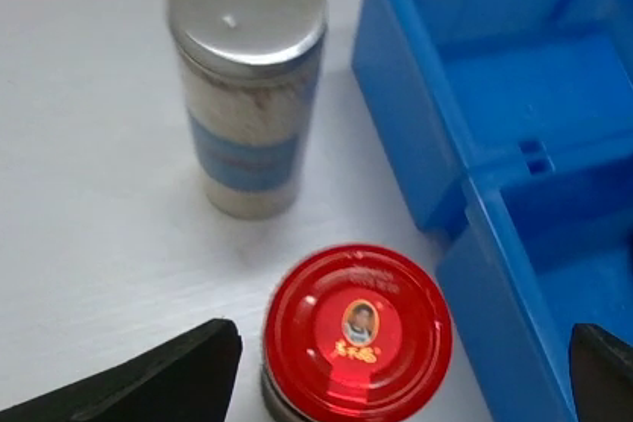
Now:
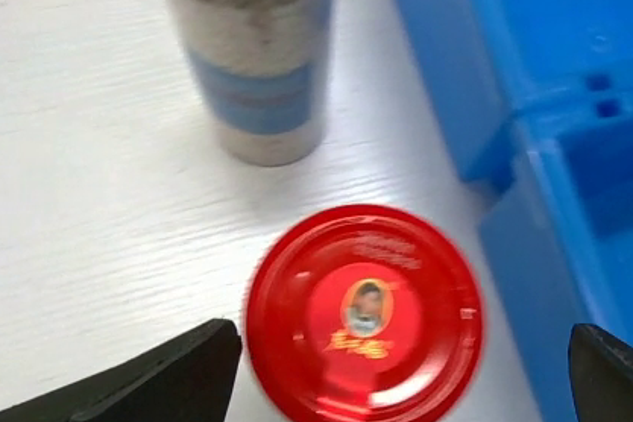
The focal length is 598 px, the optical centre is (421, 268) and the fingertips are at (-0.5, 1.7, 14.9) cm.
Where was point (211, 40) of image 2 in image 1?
[219, 118]
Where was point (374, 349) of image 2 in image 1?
[366, 355]
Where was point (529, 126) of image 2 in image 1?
[477, 181]
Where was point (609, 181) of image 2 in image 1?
[544, 226]
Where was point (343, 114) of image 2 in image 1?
[316, 174]
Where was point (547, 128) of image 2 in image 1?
[492, 182]
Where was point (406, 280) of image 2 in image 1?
[389, 301]
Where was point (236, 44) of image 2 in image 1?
[240, 122]
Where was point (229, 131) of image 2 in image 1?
[224, 190]
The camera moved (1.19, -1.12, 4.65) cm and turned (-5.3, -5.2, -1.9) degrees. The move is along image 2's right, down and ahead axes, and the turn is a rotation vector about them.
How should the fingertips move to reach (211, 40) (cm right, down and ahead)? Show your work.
Same point in image 1: (219, 118)
Lens distortion: small
Corrected for the turn = (219, 118) rotated by (5.3, 5.2, 1.9) degrees = (279, 57)
Parallax in x = 279 - 211 = 68 px
Pixels from centre = 279 - 421 = -142 px
Depth = (focal length * move right - pixels from centre * move ahead) / parallax = (598 * 1.19 - (-142) * 4.65) / 68 = (711.62 - (-660.3)) / 68 = 1371.92 / 68 = 20.2 cm
Right of the camera = (x - centre x) * depth / focal length = (211 - 421) * 20.2 / 598 = -7.1 cm
Down from the camera = (y - centre y) * depth / focal length = (40 - 268) * 20.2 / 598 = -7.7 cm
From the fingertips = (right, down, depth) - fingertips = (-7.1, -7.7, 20.2) - (-0.5, 1.7, 14.9) = (-6.6, -9.4, 5.3) cm
Between the fingers? no
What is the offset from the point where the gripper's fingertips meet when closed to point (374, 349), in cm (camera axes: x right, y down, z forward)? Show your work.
Same point in image 1: (366, 355)
Lens distortion: small
Corrected for the turn = (366, 355) rotated by (5.3, 5.2, 1.9) degrees = (419, 298)
Parallax in y = 298 - 349 = -51 px
Pixels from centre = 298 - 268 = 30 px
Depth = (focal length * move down - pixels from centre * move ahead) / parallax = (598 * (-1.12) - 30 * 4.65) / (-51) = (-669.76 - 139.5) / (-51) = -809.26 / (-51) = 15.9 cm
Right of the camera = (x - centre x) * depth / focal length = (374 - 421) * 15.9 / 598 = -1.2 cm
Down from the camera = (y - centre y) * depth / focal length = (349 - 268) * 15.9 / 598 = 2.2 cm
From the fingertips = (right, down, depth) - fingertips = (-1.2, 2.2, 15.9) - (-0.5, 1.7, 14.9) = (-0.7, 0.5, 1.0) cm
Between the fingers? maybe
